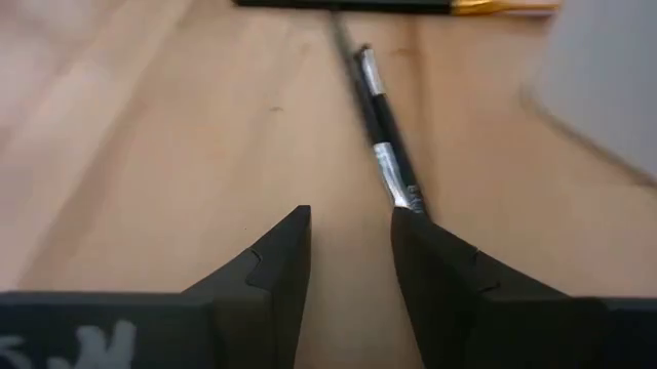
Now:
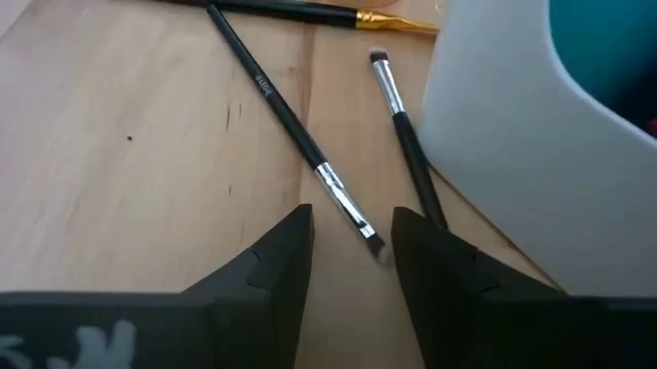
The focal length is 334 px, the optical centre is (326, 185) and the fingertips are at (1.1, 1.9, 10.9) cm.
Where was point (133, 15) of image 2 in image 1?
[261, 21]
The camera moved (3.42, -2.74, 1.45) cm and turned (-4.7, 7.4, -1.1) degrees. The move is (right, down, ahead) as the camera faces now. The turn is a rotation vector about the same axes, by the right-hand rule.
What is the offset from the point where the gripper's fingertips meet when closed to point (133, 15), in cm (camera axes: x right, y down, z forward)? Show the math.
Same point in image 1: (261, 21)
Lens distortion: small
With the camera's turn undone = (261, 21) rotated by (4.7, -7.4, 1.1) degrees = (214, -23)
Parallax in x = 214 - 133 = 81 px
Pixels from centre = 214 - 326 = -112 px
Depth = (focal length × move right - pixels from centre × move ahead) / parallax = (334 × 3.42 - (-112) × 1.45) / 81 = (1142.28 - (-162.4)) / 81 = 1304.68 / 81 = 16.1 cm
Right of the camera ≈ -9.4 cm
Down from the camera ≈ -8.4 cm
Offset = (right, down, depth) - fingertips = (-9.4, -8.4, 16.1) - (1.1, 1.9, 10.9) = (-10.5, -10.3, 5.2) cm
Between the fingers? no
